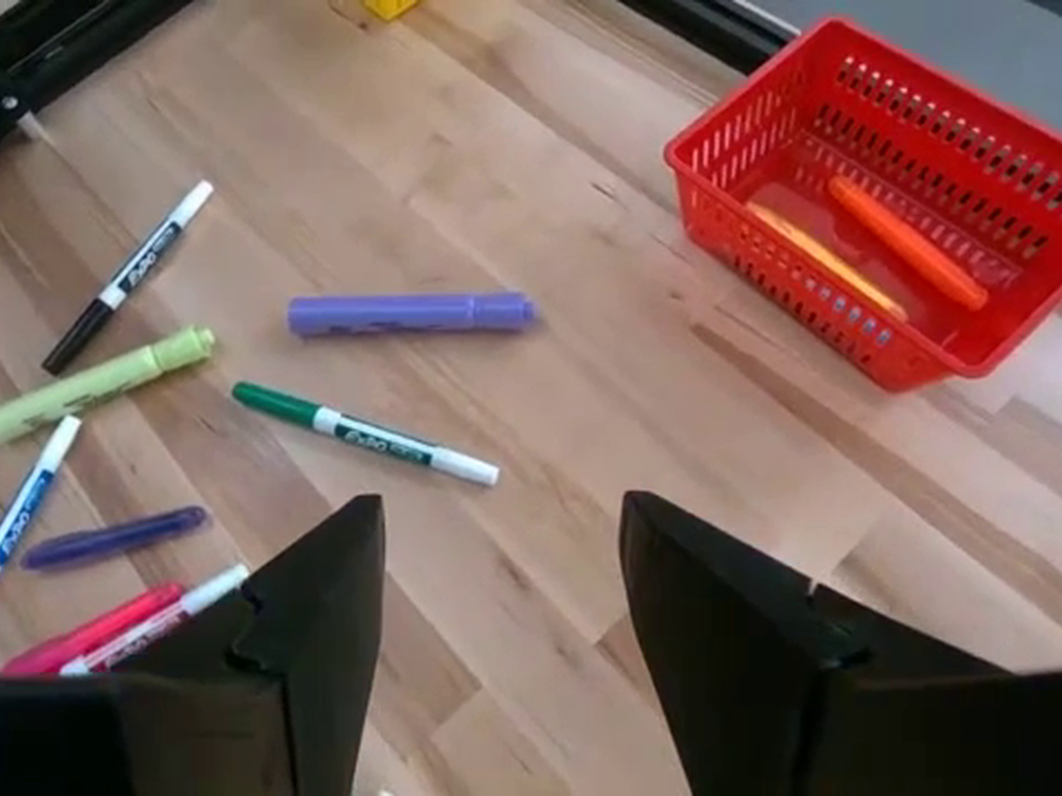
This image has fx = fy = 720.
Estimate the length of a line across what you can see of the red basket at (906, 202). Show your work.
Actual span ≈ 15.3 cm
Opposite edges: (748, 79), (1048, 313)
Apparent span = √((1048 - 748)² + (313 - 79)²) = 380 px
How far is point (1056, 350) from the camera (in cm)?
31.0
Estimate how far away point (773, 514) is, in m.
0.30
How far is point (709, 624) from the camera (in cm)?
7.8
